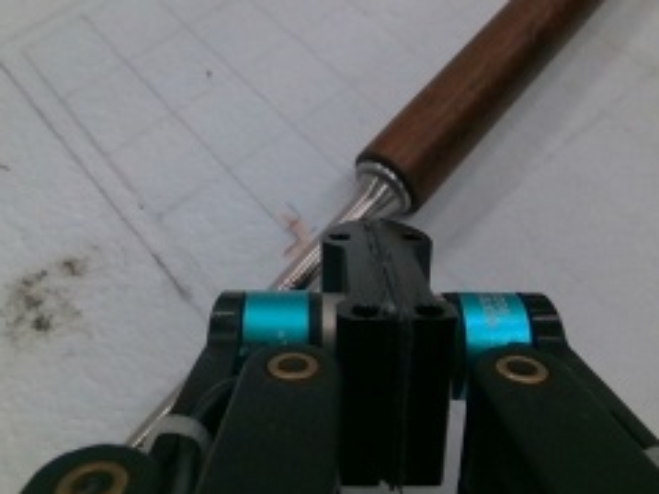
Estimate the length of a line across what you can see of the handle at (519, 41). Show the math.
Real span ≈ 1.7 cm
Endpoints: (491, 16), (544, 64)
Span in the image = √((544 − 491)² + (64 − 16)²) = 72 px
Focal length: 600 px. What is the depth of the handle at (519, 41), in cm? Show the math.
Distance = focal length × real span / span in the image = 600 × 1.7 / 72 = 14.2 cm
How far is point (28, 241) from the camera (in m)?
0.134
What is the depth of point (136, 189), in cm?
13.9
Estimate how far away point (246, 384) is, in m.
0.066
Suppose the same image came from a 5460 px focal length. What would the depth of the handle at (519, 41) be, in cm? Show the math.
Distance = focal length × real span / span in the image = 5460 × 1.7 / 72 = 128.9 cm
